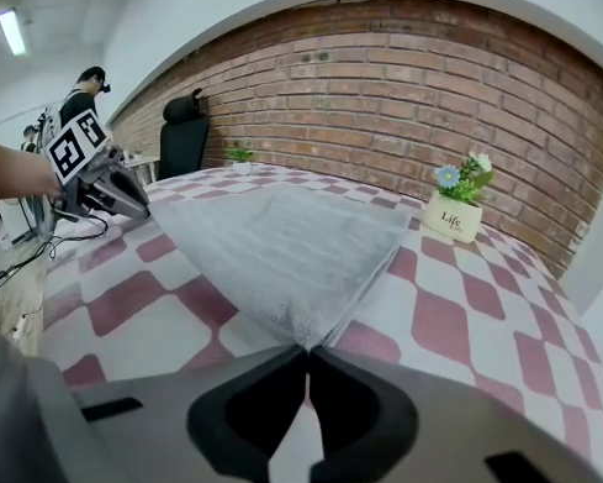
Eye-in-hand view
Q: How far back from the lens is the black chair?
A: About 89.6 cm
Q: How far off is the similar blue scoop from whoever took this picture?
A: I can't find the similar blue scoop in this picture.
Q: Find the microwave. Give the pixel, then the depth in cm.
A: I don't see a microwave.
